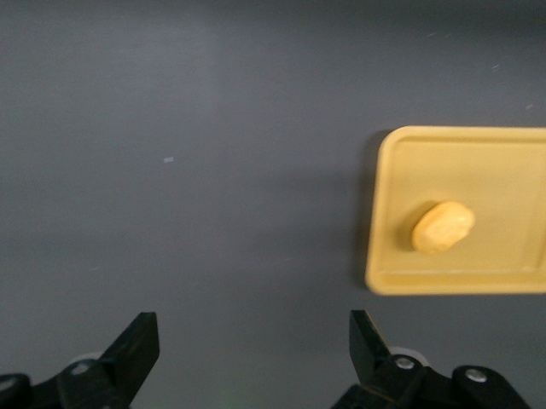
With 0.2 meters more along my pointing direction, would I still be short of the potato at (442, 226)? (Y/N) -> Y
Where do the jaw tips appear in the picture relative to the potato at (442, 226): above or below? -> below
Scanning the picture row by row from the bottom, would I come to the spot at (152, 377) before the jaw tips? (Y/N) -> Y
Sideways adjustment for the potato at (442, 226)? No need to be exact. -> right by 25 centimeters
